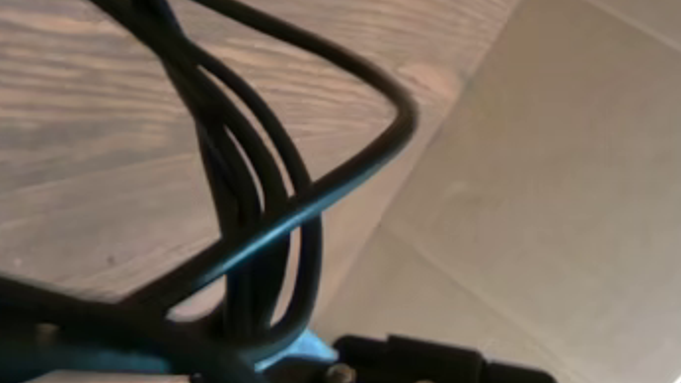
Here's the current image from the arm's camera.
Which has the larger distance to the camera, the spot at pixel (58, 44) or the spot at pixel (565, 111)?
The spot at pixel (565, 111) is further.
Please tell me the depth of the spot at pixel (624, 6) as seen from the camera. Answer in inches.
About 29.8 inches from the camera.
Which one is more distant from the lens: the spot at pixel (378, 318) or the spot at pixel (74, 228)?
The spot at pixel (378, 318) is further.
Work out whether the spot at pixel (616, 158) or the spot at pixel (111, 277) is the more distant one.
The spot at pixel (616, 158) is further.
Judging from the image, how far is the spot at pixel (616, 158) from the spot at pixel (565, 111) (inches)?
Around 3.3 inches.
